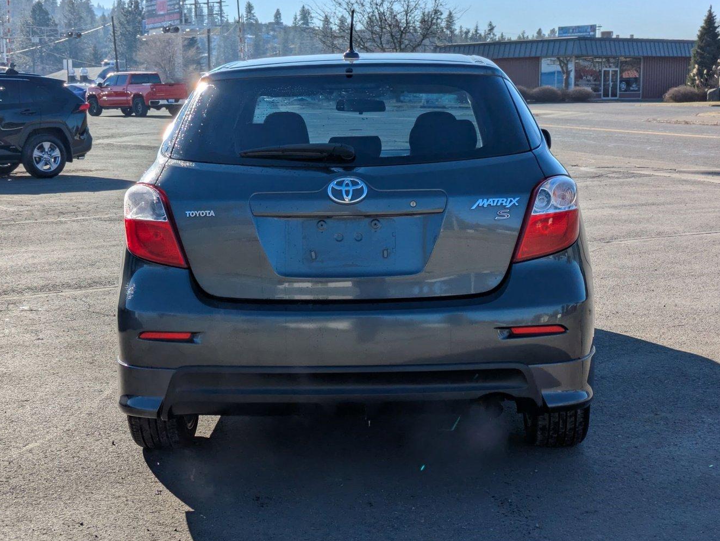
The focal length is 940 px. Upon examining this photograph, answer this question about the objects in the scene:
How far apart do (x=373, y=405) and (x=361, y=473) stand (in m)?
0.54

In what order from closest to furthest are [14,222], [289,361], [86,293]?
[289,361] → [86,293] → [14,222]

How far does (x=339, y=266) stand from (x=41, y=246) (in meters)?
6.81

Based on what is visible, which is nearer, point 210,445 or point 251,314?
point 251,314

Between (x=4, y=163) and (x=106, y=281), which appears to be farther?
(x=4, y=163)

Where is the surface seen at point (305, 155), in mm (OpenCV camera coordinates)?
(-209, -443, 3612)

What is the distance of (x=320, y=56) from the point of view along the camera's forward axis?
4325 mm

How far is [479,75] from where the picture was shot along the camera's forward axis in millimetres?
3917

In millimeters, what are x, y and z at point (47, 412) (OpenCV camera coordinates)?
(-1574, 713, 4714)

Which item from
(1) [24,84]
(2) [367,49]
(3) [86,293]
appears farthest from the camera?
(2) [367,49]

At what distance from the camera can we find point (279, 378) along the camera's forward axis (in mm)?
3487

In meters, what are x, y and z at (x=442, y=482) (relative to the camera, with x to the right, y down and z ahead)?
(0.33, 0.86, 3.84)

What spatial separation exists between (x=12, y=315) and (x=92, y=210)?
18.4 ft

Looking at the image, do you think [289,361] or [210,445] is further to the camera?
[210,445]

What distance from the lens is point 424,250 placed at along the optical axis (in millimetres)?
3469

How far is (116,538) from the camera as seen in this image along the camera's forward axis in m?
3.35

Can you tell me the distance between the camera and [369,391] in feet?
11.3

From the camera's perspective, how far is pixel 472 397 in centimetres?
348

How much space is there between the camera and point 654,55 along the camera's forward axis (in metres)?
74.3

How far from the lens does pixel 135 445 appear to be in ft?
14.0

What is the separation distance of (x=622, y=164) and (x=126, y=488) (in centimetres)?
1536

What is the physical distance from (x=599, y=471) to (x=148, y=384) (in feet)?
6.15

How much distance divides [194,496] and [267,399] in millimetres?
580
